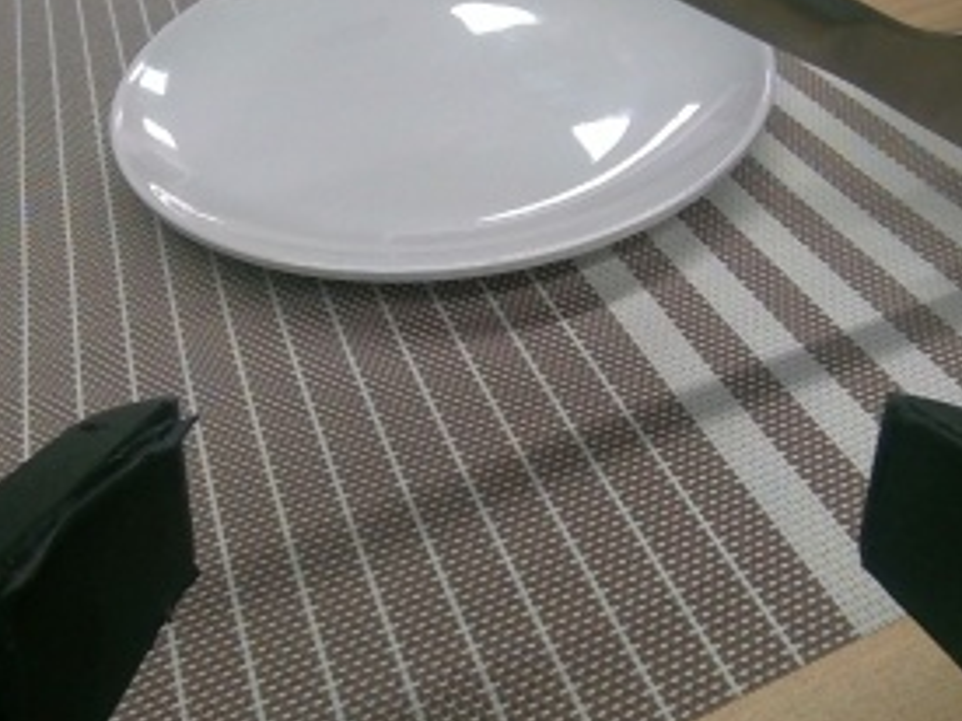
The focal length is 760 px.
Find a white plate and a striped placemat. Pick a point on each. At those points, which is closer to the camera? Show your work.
White plate: pixel (390, 120), depth ≈ 23.9 cm
Striped placemat: pixel (529, 463), depth ≈ 16.0 cm
Compare the depths: 16.0 < 23.9
Answer: striped placemat
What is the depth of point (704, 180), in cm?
18.7
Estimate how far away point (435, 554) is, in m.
0.149
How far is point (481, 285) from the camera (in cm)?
19.6
